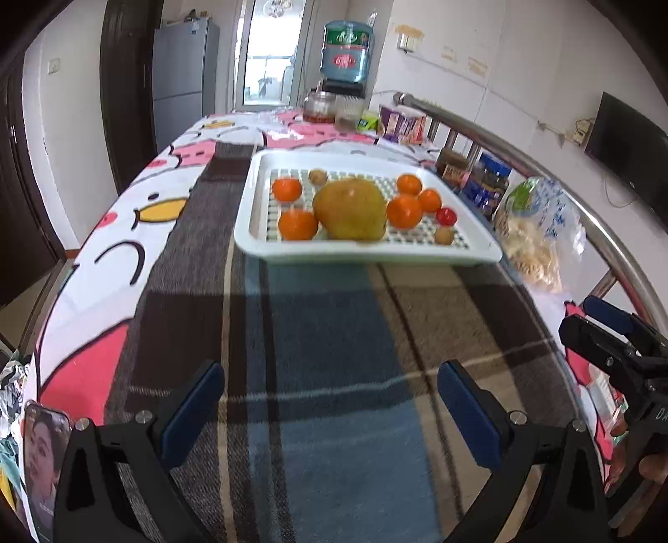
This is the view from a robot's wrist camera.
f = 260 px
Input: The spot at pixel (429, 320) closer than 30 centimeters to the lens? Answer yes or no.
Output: yes
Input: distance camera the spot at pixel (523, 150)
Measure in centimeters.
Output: roughly 121.8 centimeters
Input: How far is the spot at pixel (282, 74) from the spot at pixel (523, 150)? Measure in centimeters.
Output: roughly 260.9 centimeters
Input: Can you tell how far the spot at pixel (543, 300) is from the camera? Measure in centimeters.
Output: roughly 29.0 centimeters
